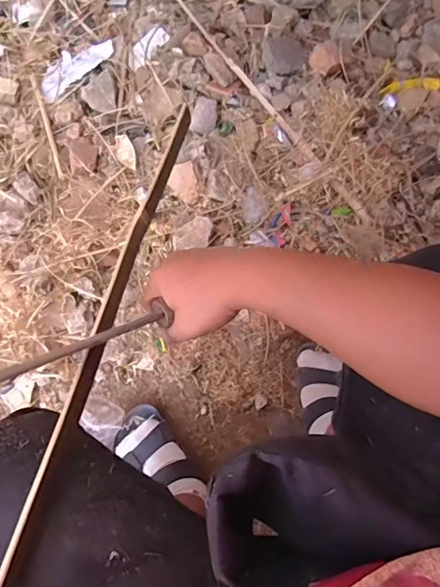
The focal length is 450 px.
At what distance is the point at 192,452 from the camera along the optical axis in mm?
764

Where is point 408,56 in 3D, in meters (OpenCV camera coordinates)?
(0.412, -0.518, 0.961)

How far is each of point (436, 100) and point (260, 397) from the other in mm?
697

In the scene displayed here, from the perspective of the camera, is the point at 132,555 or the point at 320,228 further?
the point at 320,228

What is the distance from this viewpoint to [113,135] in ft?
2.975

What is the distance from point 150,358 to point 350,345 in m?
0.497

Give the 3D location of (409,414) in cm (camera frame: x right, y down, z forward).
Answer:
(16.1, 10.3, 37.6)

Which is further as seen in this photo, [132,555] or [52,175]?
[52,175]

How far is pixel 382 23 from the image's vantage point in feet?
3.250

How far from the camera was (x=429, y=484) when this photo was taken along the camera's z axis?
0.360 metres

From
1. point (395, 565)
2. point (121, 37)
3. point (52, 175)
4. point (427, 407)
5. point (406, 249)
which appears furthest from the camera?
point (121, 37)

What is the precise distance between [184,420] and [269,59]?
28.48 inches

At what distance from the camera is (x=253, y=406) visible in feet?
2.551

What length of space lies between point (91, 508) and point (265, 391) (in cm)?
45.8

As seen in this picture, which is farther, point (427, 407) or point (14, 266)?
point (14, 266)

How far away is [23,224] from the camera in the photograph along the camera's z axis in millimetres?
849

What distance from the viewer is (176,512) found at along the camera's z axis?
41.7cm

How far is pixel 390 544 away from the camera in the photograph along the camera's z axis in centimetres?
32.8

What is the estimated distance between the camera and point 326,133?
2.779ft

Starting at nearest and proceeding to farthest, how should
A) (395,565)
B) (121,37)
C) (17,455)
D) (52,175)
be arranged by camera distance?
(395,565), (17,455), (52,175), (121,37)

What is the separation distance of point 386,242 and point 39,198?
659 mm

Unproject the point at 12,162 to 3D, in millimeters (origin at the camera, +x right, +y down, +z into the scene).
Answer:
(-411, -260, 890)

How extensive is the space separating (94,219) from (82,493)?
57.5 centimetres
